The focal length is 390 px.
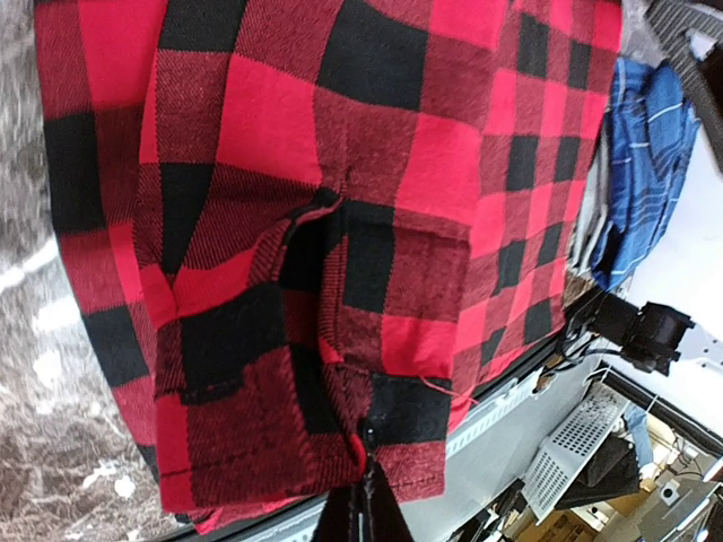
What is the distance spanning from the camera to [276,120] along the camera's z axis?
12.0 cm

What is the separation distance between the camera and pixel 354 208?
133mm

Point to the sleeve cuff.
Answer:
(373,424)

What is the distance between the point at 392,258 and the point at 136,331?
10.6 centimetres

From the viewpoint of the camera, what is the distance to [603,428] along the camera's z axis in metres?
0.640

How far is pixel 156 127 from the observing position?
108 millimetres

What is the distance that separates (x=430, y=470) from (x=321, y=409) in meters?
0.048

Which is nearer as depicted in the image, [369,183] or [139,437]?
[369,183]

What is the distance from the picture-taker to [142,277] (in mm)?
110

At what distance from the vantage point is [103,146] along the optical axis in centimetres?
10.7

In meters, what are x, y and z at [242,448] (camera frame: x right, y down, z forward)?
(-0.025, 0.040, 0.079)

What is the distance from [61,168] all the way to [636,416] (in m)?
1.018

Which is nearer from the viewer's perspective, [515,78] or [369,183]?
[369,183]

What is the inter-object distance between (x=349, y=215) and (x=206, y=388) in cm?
7.4

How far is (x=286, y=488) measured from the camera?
7.5 cm

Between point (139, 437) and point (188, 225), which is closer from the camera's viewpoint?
point (188, 225)

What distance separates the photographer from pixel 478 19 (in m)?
0.139

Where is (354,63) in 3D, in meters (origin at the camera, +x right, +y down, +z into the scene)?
(0.001, -0.076, 0.127)
